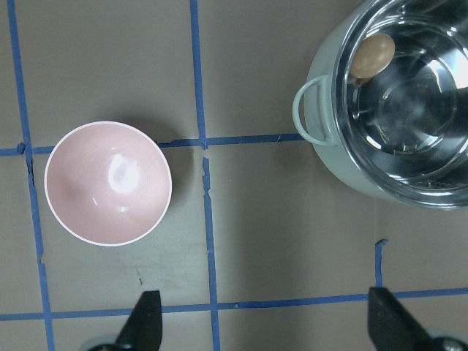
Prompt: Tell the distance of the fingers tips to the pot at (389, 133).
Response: 344 mm

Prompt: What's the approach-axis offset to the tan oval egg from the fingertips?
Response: 249 mm

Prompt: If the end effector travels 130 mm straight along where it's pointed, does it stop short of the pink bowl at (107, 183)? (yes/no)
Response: yes

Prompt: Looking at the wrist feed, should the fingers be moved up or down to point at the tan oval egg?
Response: up

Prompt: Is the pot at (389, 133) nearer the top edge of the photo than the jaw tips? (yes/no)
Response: yes

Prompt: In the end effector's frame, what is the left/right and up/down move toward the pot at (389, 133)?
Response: 180 mm to the right, then 81 mm up

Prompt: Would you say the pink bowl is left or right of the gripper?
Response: left

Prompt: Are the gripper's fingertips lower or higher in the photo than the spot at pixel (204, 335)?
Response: higher

